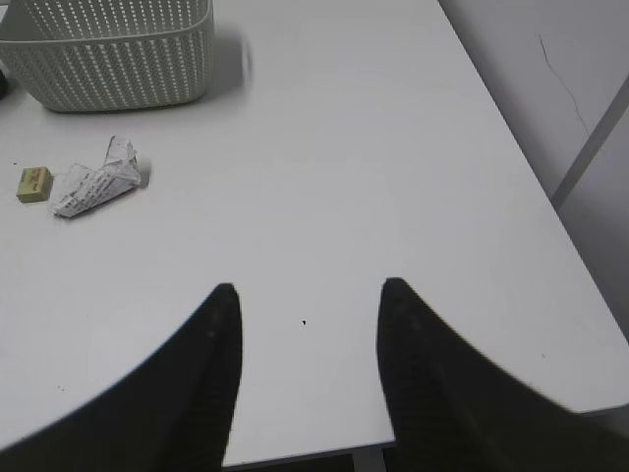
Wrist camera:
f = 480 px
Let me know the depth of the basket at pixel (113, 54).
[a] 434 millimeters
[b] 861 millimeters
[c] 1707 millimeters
a
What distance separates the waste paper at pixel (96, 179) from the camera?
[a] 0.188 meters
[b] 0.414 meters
b
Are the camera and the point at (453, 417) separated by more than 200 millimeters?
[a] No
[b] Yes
a
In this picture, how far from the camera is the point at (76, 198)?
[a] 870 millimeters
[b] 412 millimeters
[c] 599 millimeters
b
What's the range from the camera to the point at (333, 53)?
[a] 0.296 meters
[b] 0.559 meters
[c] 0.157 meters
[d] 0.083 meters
b
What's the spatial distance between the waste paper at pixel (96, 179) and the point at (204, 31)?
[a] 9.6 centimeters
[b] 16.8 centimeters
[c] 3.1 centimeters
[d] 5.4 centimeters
b
